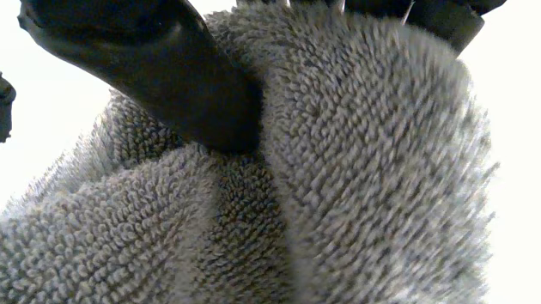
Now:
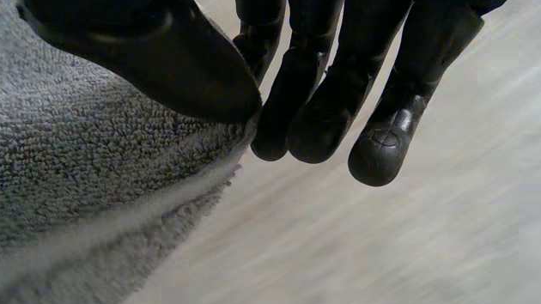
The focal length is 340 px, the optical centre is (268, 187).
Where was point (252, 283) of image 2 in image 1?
out of view
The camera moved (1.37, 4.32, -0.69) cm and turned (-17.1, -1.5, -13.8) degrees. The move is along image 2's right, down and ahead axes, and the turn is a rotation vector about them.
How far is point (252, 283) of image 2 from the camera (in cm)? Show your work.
In image 1: out of view, so can't triangulate
Estimated depth ~ 55.5 cm
